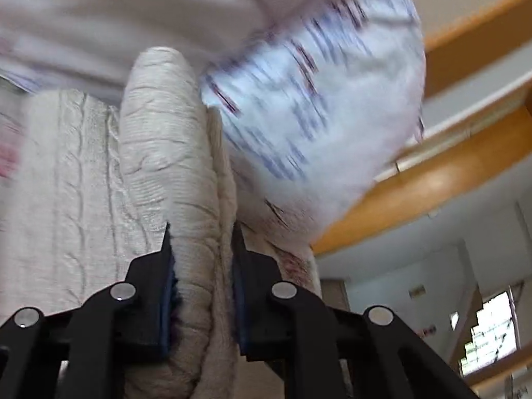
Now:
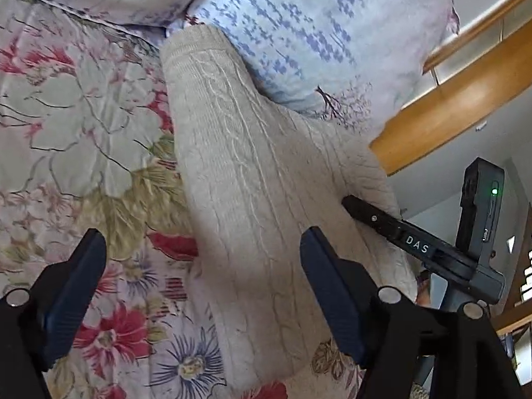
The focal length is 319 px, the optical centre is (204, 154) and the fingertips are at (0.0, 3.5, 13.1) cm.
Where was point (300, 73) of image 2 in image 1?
[251, 188]
